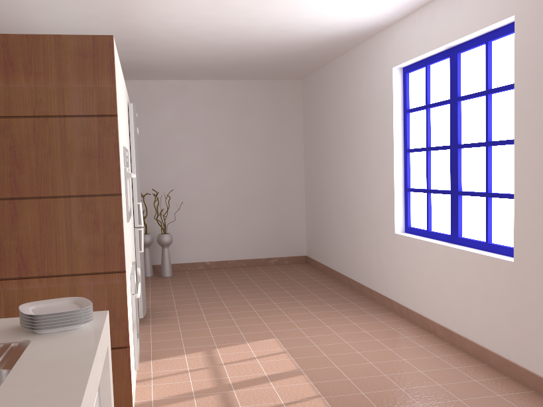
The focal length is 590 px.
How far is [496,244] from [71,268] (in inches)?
104

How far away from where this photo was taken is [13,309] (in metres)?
2.93

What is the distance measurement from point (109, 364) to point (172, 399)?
1390 mm

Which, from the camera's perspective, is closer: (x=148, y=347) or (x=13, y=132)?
(x=13, y=132)

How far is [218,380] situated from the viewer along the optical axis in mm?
3637

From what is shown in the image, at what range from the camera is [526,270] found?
3383 mm

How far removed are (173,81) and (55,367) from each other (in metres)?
6.47

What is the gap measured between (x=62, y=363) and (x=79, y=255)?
4.84 feet

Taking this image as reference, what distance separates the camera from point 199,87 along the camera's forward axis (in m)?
7.73

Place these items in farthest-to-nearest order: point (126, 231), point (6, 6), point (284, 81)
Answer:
1. point (284, 81)
2. point (6, 6)
3. point (126, 231)

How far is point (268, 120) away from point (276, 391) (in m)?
5.02

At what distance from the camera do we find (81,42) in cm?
293

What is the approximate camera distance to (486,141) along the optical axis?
3914 mm

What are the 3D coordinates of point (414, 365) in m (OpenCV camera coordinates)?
(0.93, 1.06, 3.81)

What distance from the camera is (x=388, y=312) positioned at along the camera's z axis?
522cm

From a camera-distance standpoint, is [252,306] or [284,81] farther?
[284,81]

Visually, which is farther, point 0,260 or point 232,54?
point 232,54

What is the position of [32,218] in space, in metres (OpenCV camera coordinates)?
(-1.20, 0.07, 2.92)

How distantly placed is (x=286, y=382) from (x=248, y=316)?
169 cm

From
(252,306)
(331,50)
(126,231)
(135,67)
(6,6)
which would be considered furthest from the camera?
(135,67)

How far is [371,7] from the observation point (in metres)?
4.49

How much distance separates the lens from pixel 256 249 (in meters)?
7.99

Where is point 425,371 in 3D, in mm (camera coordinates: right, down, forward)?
(972, 1062, 3697)
